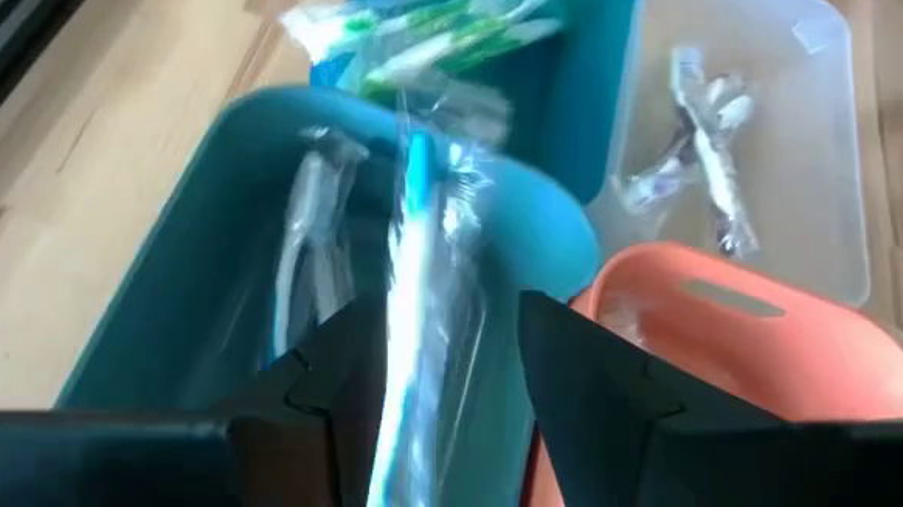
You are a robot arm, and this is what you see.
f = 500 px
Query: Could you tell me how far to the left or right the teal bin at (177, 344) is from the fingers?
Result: left by 3.7 inches
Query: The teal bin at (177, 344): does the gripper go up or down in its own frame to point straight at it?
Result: down
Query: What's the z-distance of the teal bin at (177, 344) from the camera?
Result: 7.2 inches
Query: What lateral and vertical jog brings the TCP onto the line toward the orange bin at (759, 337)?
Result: right by 5.7 inches / down by 2.5 inches
